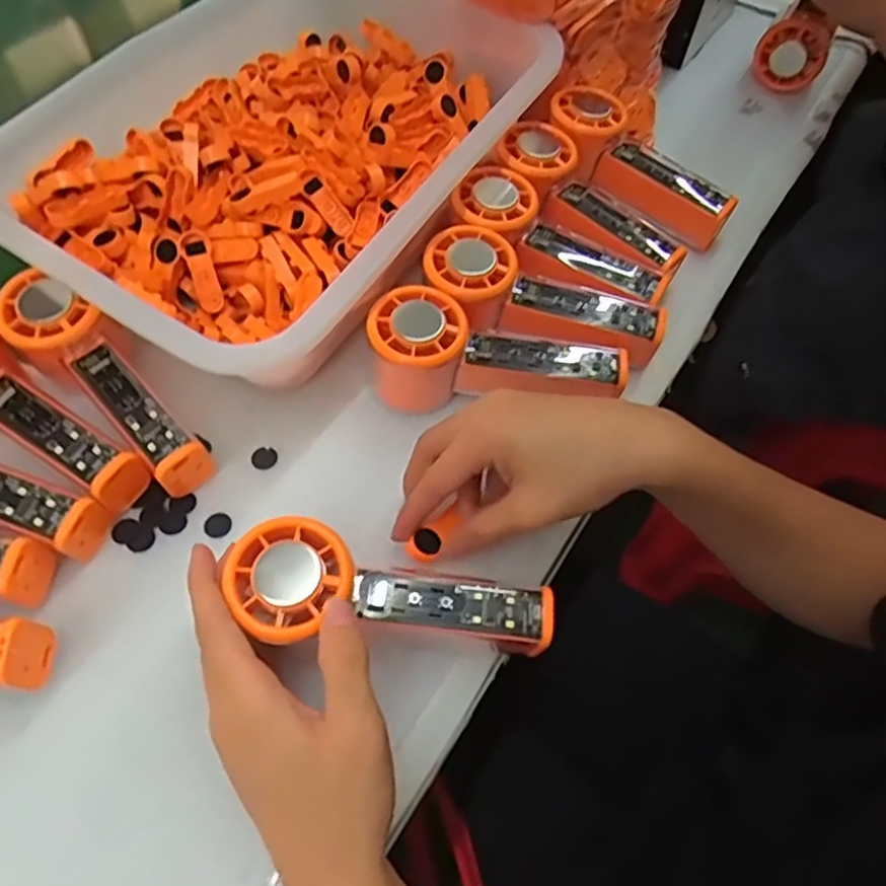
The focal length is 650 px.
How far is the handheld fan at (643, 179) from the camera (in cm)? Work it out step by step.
Edge pixels: (552, 98), (716, 237)
True size ~ 15.8 cm
Size in pixels = sqrt((716 - 552)**2 + (237 - 98)**2) = 215 px
Distance = focal length * true size / size in pixels = 650 * 15.8 / 215 = 47.8 cm
